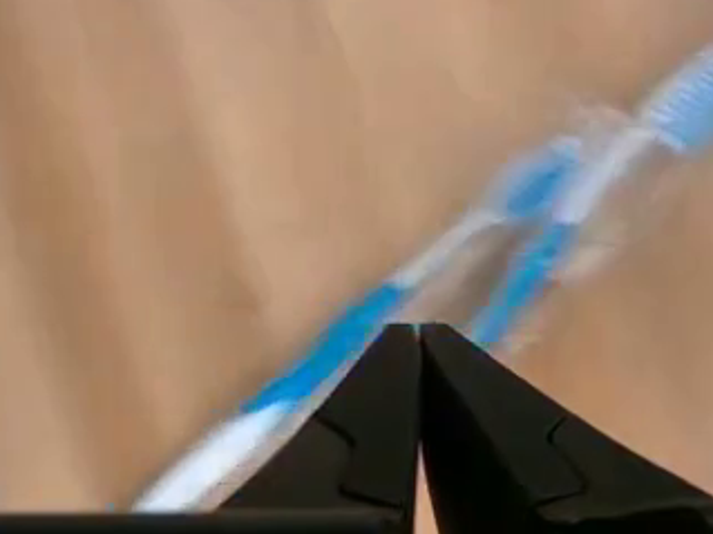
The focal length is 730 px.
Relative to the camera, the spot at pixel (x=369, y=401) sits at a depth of 79 millimetres.
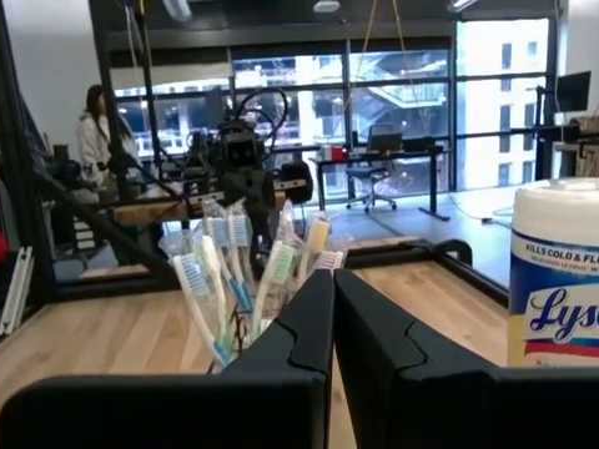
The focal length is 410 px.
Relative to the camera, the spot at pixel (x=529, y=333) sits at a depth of 300 millimetres.
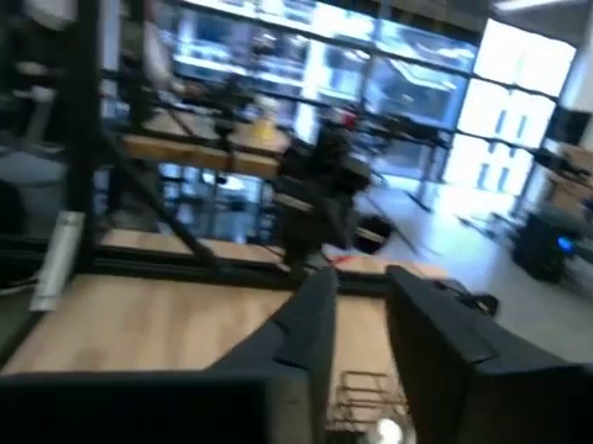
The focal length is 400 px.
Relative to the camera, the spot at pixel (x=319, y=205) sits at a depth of 537 millimetres.
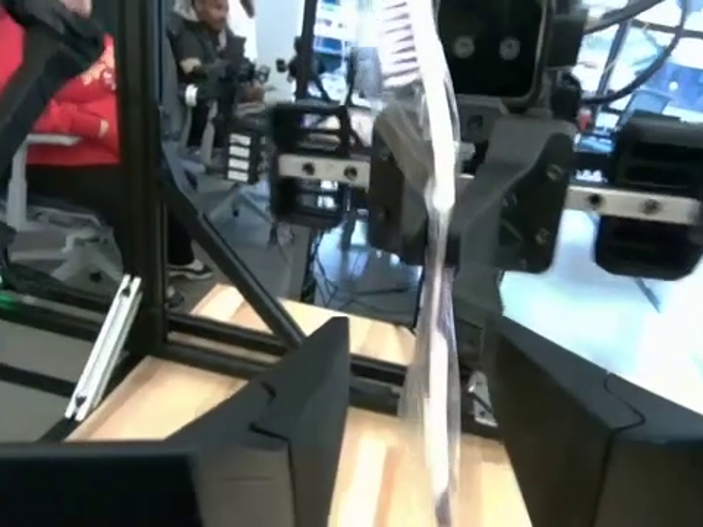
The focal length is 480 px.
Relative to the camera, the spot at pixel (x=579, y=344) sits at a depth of 2194 millimetres.
